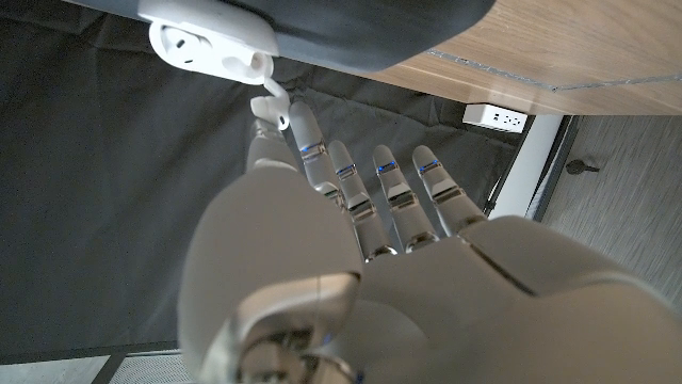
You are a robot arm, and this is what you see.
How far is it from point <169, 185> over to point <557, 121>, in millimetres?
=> Close to 2202 mm.
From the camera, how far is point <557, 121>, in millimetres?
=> 1601 mm.
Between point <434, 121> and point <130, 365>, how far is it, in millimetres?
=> About 1945 mm apart.
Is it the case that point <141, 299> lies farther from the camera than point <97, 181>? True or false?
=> True.
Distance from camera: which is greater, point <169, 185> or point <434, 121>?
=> Looks like point <434, 121>.
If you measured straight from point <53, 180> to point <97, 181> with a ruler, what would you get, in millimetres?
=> roughly 81 mm
